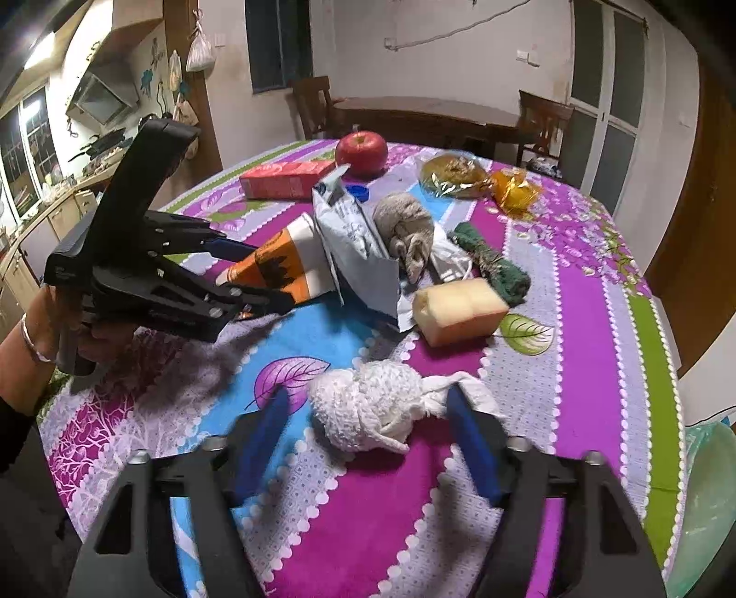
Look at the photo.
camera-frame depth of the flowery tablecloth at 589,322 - 7.4 inches
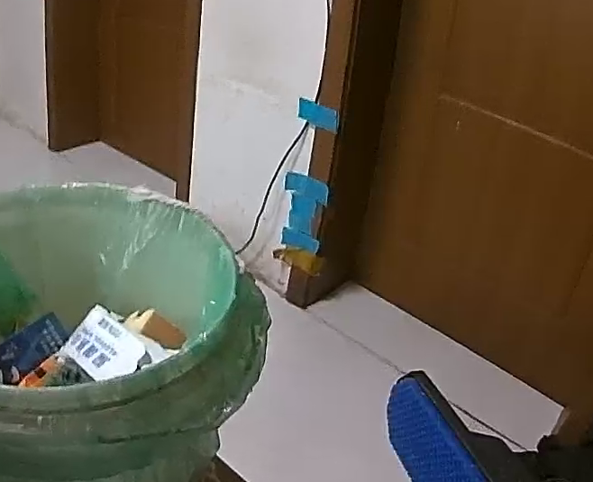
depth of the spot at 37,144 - 89.2 inches
